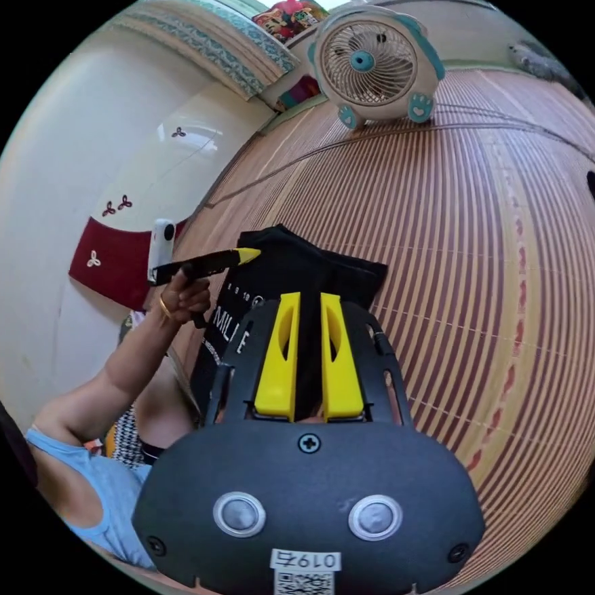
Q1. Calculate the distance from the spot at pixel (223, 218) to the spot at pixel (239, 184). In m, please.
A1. 0.363 m

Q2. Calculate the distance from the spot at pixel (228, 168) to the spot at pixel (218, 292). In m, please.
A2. 1.693 m

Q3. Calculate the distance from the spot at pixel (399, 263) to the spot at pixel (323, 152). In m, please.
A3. 0.614 m

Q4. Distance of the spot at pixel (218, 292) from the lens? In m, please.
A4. 0.658 m

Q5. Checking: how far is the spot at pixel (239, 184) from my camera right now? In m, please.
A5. 1.260 m

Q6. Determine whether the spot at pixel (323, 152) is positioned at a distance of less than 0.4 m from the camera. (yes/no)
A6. No

